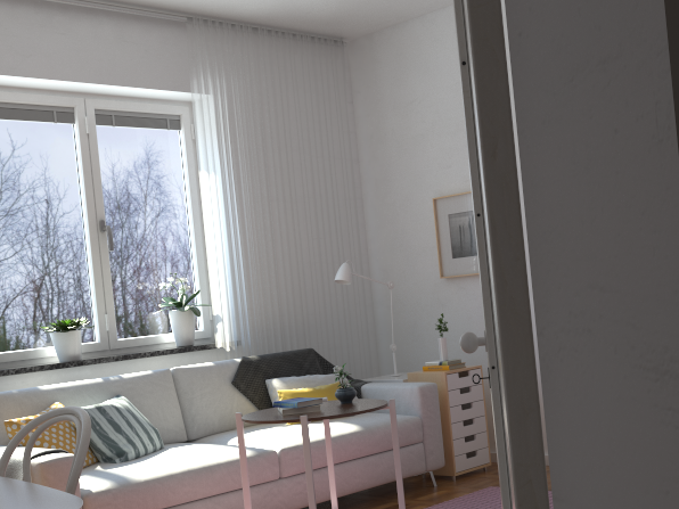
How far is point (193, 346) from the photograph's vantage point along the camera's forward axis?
5.95 meters

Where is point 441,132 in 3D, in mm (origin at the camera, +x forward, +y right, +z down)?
(6549, 661, -785)

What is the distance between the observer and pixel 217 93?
20.3 feet

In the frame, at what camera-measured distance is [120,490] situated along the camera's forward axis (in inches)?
169

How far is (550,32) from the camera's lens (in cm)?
57

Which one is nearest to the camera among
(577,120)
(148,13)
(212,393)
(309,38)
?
(577,120)

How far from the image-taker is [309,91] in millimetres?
6714

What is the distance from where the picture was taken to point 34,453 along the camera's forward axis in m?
4.17

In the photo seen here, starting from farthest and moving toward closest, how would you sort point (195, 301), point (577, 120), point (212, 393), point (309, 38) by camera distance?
point (309, 38) → point (195, 301) → point (212, 393) → point (577, 120)

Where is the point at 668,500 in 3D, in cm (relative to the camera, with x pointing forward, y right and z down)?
(53, 18, 13)

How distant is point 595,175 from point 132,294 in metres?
5.66

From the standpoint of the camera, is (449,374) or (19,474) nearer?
(19,474)

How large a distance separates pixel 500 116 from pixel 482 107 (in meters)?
0.01

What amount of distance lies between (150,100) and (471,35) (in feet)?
19.1

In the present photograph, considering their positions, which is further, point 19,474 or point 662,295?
point 19,474

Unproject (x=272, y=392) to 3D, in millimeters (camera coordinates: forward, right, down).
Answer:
(5743, -378, 786)

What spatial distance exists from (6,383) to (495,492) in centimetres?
260

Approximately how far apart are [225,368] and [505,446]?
15.8 feet

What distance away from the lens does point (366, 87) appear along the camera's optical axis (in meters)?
7.03

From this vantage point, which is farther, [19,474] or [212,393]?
[212,393]

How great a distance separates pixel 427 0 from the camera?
248 inches

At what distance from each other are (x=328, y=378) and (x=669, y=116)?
17.8ft

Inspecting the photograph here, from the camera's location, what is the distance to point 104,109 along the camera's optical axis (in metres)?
6.02
